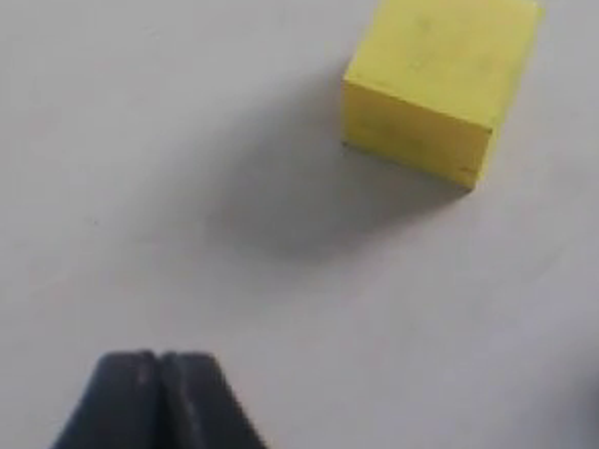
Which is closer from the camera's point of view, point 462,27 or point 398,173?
point 462,27

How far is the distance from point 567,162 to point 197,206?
0.517 feet

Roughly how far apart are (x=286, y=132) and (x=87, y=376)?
0.140 meters

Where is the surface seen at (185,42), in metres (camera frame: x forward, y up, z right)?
(0.479, 0.088, -0.054)

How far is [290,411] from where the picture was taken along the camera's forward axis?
1.357 feet

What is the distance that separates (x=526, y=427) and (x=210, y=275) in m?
0.137

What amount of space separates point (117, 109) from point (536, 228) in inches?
7.54

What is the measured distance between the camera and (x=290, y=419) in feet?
1.353

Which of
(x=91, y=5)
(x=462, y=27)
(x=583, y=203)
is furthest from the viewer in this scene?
(x=91, y=5)

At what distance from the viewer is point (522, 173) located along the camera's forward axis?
0.448 m

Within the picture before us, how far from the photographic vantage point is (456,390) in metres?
0.415

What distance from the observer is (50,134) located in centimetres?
46.3

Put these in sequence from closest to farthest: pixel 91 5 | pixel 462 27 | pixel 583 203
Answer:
1. pixel 462 27
2. pixel 583 203
3. pixel 91 5

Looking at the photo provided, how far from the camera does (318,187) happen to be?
448 mm

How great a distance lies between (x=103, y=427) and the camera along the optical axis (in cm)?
9.5

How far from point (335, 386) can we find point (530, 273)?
9.2cm

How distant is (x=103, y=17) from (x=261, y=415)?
209 millimetres

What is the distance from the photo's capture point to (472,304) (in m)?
0.427

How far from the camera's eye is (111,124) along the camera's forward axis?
46.4 centimetres

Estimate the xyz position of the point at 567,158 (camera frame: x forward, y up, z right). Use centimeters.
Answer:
(45.0, 2.9, 11.2)

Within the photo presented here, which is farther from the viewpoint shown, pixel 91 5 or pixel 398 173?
pixel 91 5

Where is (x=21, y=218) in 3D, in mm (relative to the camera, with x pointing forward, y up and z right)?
(448, 2, -126)
